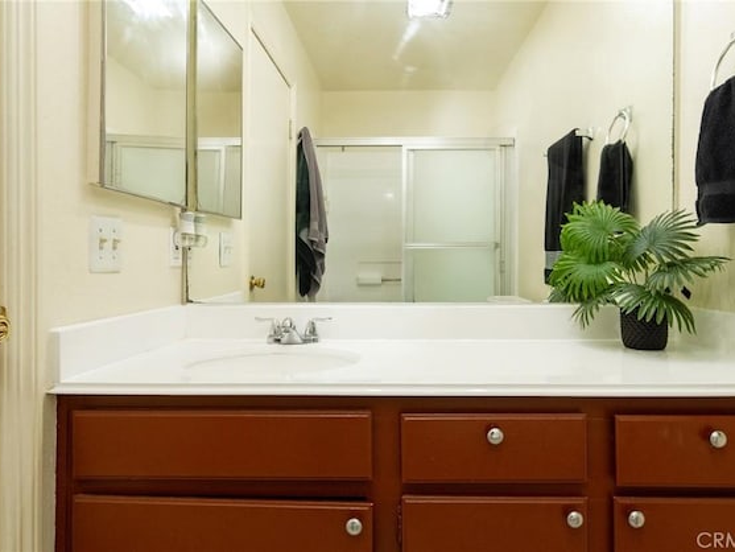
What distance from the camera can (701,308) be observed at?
3.83ft

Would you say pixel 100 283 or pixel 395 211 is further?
pixel 395 211

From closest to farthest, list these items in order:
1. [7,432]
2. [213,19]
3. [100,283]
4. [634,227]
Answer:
[7,432], [100,283], [634,227], [213,19]

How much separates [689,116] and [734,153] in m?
0.33

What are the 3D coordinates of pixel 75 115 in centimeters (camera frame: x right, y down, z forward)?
(-59, -32, 90)

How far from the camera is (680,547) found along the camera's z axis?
2.49 ft

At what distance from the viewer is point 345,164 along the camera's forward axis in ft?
4.38

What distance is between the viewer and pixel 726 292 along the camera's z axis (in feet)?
3.54

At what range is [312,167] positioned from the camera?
1352mm

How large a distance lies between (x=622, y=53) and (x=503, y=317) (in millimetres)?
908

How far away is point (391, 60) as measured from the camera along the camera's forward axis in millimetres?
1331

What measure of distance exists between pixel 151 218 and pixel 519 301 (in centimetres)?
106

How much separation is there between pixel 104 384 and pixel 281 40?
3.77ft

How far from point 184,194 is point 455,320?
87 cm

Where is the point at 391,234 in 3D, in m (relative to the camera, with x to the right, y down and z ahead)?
(0.07, -0.13, 1.33)

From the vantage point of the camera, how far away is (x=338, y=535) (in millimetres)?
782

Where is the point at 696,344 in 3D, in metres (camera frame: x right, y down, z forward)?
(0.90, 0.19, 1.16)

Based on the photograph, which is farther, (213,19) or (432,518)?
(213,19)

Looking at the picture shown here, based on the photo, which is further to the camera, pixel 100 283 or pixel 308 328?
pixel 308 328

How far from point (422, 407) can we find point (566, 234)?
0.71m

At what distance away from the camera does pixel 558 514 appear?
30.3 inches

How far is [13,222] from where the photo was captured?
765 millimetres

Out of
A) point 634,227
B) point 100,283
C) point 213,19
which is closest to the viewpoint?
point 100,283
